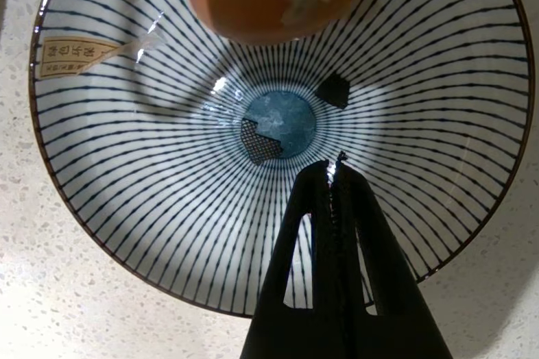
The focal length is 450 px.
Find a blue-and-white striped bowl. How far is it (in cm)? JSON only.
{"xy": [134, 179], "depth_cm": 19.1}
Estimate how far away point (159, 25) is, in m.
0.167
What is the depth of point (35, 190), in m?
0.214
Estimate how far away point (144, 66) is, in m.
0.175
